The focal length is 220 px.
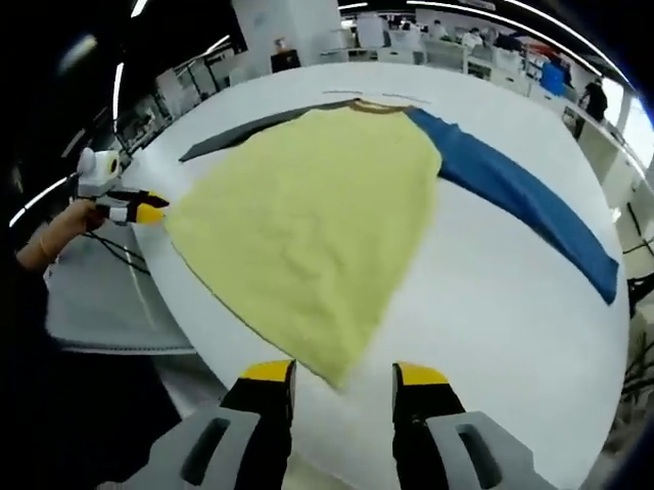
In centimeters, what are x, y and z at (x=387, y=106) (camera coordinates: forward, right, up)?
(33.2, 9.6, 30.3)

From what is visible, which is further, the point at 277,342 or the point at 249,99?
the point at 249,99

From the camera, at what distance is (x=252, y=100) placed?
1.903 ft

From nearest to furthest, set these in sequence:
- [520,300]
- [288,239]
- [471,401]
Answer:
[471,401] → [520,300] → [288,239]

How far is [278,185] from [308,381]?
221 millimetres

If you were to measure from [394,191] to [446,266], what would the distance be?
92mm

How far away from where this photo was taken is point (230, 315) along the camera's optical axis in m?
0.179

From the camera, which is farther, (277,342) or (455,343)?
(277,342)

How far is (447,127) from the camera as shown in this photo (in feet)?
0.892

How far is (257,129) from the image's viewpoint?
36.7cm

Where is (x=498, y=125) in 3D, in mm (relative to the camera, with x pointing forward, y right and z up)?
(279, 321, 277)

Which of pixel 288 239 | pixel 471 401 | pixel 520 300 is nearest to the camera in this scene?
pixel 471 401

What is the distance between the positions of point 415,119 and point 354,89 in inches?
10.75

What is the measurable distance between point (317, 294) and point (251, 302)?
6.2 cm

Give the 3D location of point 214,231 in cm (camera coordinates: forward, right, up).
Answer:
(23.8, -15.6, 3.9)

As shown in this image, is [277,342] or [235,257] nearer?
[277,342]

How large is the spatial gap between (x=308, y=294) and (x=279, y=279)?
0.032 m

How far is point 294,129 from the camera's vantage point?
32.9cm

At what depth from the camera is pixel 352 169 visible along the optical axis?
23.5 centimetres

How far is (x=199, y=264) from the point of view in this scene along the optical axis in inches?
8.53

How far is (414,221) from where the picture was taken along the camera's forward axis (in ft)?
0.613

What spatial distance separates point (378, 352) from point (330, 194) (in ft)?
0.531

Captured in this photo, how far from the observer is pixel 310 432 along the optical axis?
0.394 ft
